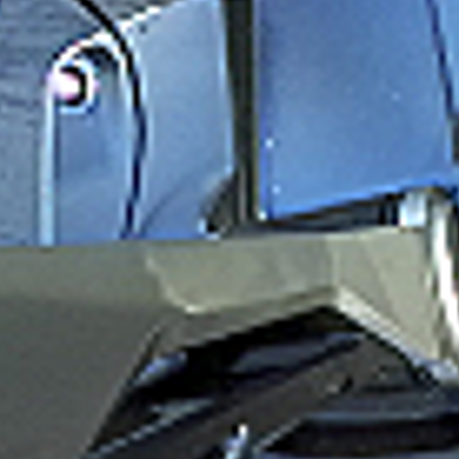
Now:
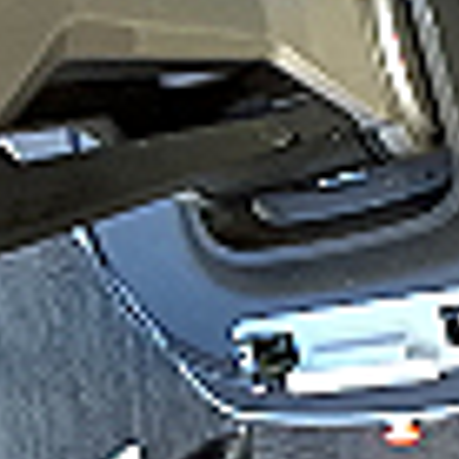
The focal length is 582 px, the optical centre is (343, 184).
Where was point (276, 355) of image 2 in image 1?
out of view
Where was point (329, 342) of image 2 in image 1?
out of view
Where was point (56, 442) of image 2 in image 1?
out of view
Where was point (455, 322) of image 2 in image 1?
out of view
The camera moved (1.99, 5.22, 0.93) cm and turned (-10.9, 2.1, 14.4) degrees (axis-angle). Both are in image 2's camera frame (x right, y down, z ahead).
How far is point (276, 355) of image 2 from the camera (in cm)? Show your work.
In image 1: out of view, so can't triangulate
Depth ≈ 44.3 cm
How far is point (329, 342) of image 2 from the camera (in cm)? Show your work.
In image 1: out of view, so can't triangulate
Depth ≈ 42.7 cm
